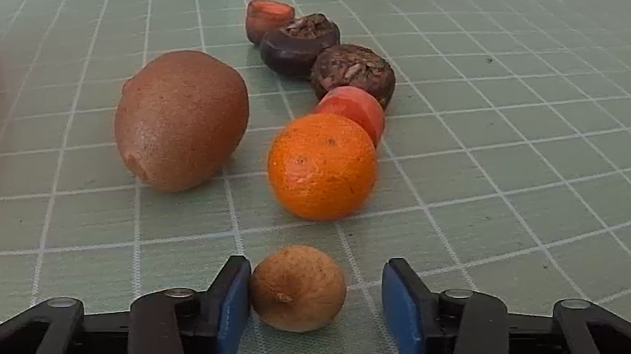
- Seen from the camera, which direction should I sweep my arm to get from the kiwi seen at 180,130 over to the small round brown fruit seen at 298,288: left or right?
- Right.
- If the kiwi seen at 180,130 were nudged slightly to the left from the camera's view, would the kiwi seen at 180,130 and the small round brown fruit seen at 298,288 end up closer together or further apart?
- Further apart.
